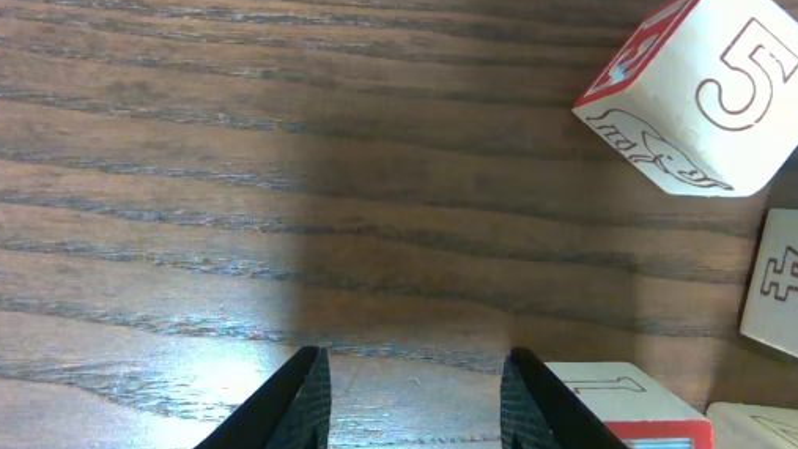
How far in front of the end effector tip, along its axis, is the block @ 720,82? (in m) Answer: 0.017
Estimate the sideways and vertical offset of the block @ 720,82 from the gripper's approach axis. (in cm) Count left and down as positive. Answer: (-5.4, -5.1)
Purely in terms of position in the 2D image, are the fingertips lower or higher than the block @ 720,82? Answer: lower
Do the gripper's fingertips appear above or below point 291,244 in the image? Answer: below
